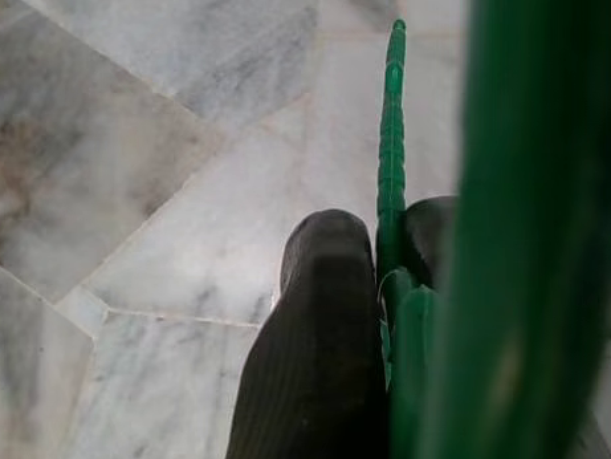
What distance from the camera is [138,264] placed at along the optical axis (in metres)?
0.73

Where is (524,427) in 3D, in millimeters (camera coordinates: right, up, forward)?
(29, -26, 70)

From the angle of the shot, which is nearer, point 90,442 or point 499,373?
point 499,373

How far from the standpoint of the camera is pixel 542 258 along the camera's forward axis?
9.9cm

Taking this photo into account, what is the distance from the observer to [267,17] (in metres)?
0.68

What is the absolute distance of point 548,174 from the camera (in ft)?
0.37

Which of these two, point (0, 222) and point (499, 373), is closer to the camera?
point (499, 373)

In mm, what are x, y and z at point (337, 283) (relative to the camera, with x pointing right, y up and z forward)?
(5, -8, 80)

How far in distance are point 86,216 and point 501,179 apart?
2.361 ft

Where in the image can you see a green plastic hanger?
[542, 146]

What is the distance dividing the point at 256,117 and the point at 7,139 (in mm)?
350

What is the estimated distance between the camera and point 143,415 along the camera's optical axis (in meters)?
0.75

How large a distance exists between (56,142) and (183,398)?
381mm

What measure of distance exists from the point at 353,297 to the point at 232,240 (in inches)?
25.02

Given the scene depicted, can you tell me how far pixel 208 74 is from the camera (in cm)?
69.6

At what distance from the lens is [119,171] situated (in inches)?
28.71

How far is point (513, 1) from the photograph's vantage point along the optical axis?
0.404ft

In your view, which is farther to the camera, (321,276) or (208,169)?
(208,169)
